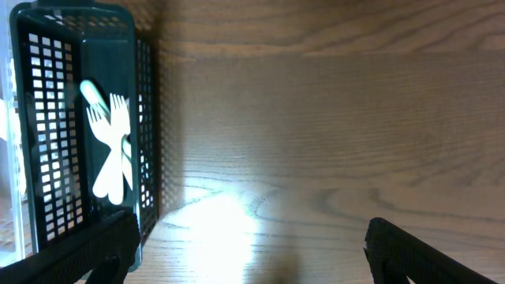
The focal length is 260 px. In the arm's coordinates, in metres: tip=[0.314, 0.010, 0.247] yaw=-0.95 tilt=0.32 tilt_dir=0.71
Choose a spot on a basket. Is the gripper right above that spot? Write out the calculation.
Basket: pixel (77, 42)
Where the gripper would land: (256, 144)
Error right in the picture: about -0.237 m
Error up in the picture: about 0.135 m
Picture right, in the arm's axes = (cos(yaw), sin(yaw)) = (cos(-0.95), sin(-0.95)) = (0.582, -0.813)
Picture up, in the arm's axes = (-sin(yaw), cos(yaw)) = (0.813, 0.582)
Move = error right * picture right + error up * picture up = -0.237 * (0.582, -0.813) + 0.135 * (0.813, 0.582) = (-0.028, 0.271) m
New position = tip + move = (0.314, 0.010) + (-0.028, 0.271) = (0.286, 0.281) m
Distance to move = sqrt((-0.028)^2 + 0.271^2) = 0.272 m
Lined up (within 0.02 m)? 0.272 >= 0.02, so no
